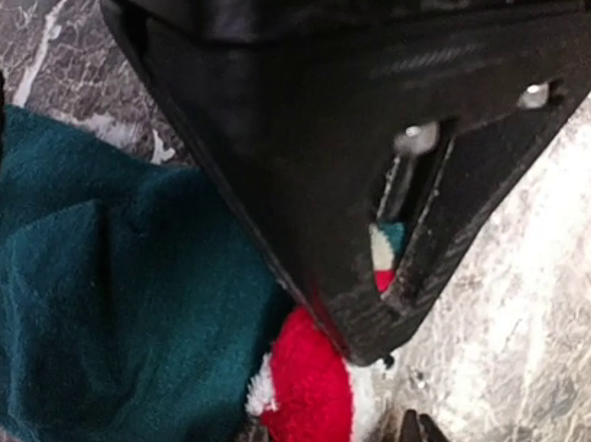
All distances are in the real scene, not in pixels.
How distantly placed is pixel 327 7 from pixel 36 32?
0.428ft

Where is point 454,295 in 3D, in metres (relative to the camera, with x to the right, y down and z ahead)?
(0.037, 0.018, 0.112)

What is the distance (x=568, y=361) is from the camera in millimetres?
108

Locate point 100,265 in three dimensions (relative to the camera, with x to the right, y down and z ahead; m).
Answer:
(-0.042, 0.010, 0.102)

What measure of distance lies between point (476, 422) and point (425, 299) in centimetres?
4.3

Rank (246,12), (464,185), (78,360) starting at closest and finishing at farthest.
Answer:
(246,12)
(464,185)
(78,360)

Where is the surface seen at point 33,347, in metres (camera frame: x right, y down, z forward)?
(-0.057, 0.028, 0.096)

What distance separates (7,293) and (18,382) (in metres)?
0.02

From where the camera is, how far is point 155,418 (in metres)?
0.11

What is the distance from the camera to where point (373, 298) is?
7.6 centimetres

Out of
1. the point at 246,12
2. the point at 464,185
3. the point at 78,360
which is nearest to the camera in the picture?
the point at 246,12

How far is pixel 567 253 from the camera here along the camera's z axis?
0.365ft

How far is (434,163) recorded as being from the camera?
2.75 inches

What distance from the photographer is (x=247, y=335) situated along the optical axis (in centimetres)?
10.7

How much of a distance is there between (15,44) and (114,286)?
0.273 ft

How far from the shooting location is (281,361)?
0.10 m

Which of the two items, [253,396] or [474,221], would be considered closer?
[474,221]

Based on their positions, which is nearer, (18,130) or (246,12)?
(246,12)

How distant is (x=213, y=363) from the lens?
107mm

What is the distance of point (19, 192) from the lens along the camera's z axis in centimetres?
11.5

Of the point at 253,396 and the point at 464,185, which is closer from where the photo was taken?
the point at 464,185

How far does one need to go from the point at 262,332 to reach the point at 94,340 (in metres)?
0.04
